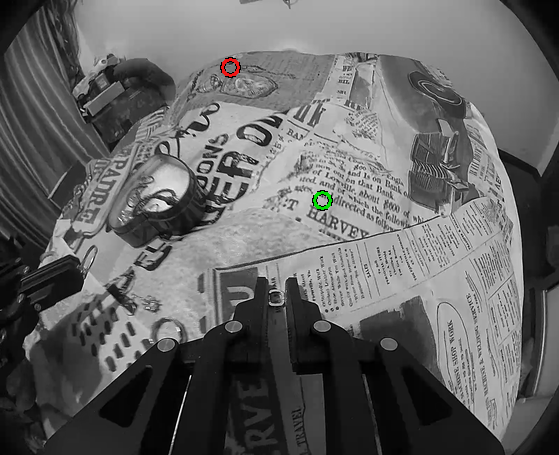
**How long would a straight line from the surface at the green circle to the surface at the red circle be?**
498 mm.

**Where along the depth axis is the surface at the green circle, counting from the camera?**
153 mm.

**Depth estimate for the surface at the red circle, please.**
424 mm.

